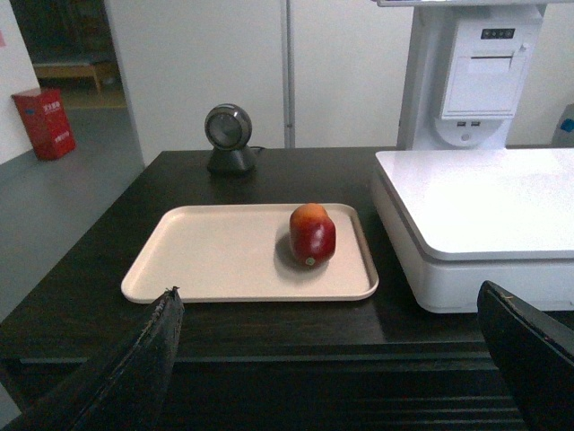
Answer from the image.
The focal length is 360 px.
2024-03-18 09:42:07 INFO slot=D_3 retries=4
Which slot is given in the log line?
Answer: D_3
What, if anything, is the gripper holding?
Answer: The gripper isn't holding anything.
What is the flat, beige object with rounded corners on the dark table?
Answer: It is a shallow tray.
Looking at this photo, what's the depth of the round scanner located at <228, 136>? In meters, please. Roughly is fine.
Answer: about 0.71 meters
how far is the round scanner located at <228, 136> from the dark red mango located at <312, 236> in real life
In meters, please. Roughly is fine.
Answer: about 0.37 meters
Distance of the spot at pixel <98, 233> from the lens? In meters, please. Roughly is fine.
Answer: about 0.55 meters
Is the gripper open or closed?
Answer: Open
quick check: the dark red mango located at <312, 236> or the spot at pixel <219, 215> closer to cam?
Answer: the dark red mango located at <312, 236>
